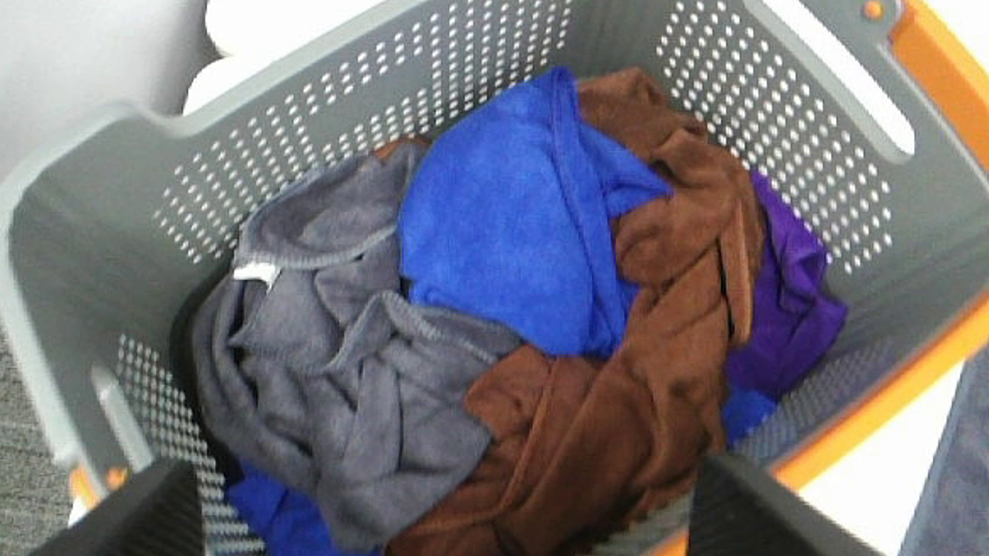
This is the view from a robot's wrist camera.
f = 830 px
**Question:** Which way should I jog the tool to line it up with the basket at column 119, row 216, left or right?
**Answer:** Left, judging by the image.

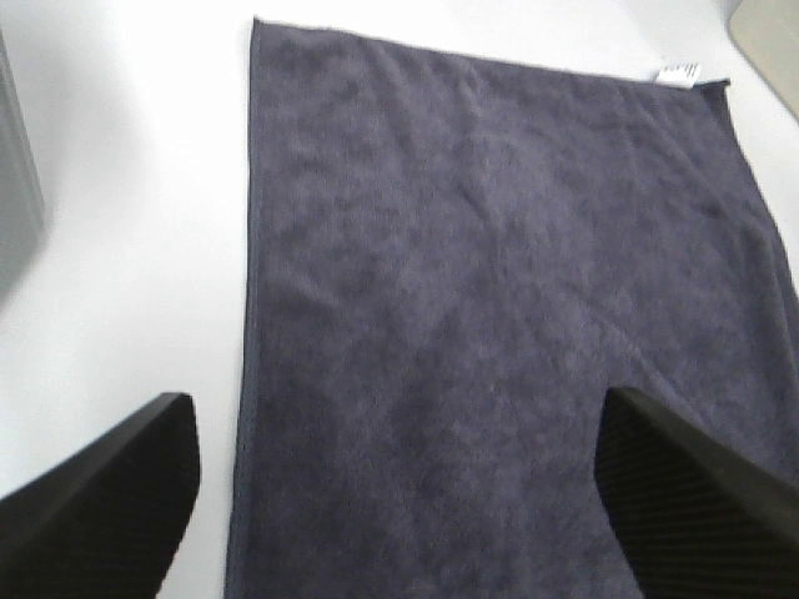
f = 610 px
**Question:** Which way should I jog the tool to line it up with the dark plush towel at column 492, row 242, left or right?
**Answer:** Right, judging by the image.

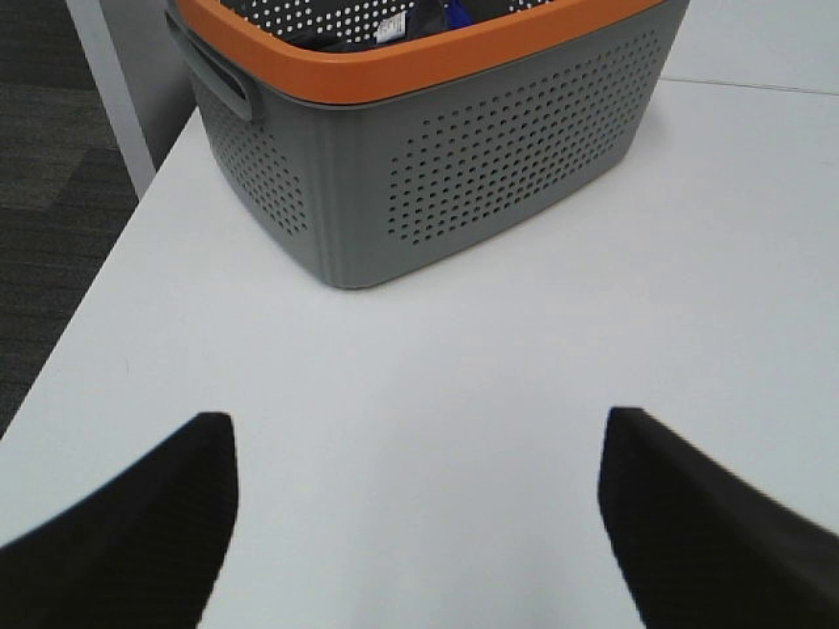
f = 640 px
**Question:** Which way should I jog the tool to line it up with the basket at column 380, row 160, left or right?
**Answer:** Left, judging by the image.

